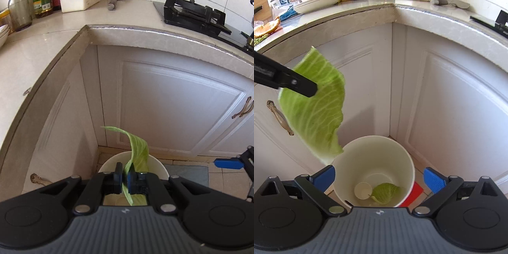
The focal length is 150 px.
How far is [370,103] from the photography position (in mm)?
560

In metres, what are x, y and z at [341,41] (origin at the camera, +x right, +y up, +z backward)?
(-0.095, 0.210, -0.305)

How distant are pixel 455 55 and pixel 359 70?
0.272 metres

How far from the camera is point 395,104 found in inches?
25.38

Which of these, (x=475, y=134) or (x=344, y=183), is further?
(x=344, y=183)

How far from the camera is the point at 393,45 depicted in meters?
0.430

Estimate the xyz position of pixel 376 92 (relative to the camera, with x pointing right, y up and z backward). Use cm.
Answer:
(-1.9, 13.1, -53.7)

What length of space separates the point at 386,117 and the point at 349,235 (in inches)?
27.15

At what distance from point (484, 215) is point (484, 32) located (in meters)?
0.286

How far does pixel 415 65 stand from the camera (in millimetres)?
418

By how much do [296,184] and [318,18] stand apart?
26.9 cm

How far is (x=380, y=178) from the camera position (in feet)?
1.919

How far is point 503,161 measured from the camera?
31.9 cm

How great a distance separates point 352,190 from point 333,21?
555mm

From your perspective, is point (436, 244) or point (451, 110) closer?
point (436, 244)

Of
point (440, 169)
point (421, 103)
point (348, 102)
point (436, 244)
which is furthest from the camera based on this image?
point (440, 169)

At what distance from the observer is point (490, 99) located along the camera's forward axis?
0.278 m

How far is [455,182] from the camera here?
7.8 cm

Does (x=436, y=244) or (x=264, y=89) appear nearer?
(x=436, y=244)

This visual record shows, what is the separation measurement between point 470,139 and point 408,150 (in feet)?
1.467

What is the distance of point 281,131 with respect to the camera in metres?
0.331

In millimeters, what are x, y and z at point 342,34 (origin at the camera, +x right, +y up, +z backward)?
(-76, 186, -243)

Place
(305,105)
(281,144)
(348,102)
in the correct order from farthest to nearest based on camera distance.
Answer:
1. (348,102)
2. (281,144)
3. (305,105)
